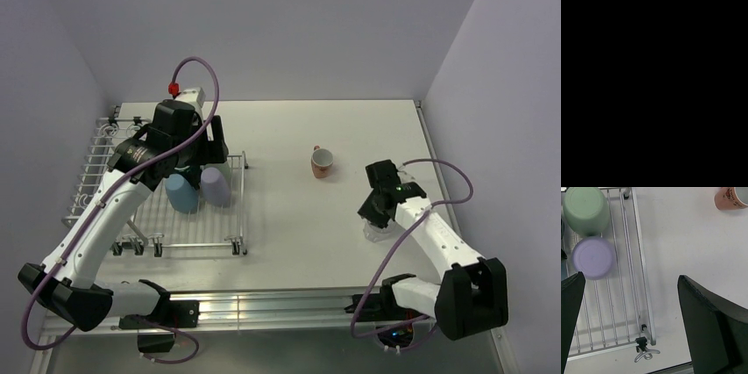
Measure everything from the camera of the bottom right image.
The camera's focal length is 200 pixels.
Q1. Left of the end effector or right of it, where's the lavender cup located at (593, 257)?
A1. Left, that's it.

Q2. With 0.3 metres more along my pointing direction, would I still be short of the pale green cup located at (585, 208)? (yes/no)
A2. No

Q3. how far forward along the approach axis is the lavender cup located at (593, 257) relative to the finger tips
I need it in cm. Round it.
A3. I'd say 8 centimetres.

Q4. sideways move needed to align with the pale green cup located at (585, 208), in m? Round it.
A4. Estimate: 0.07 metres to the left.

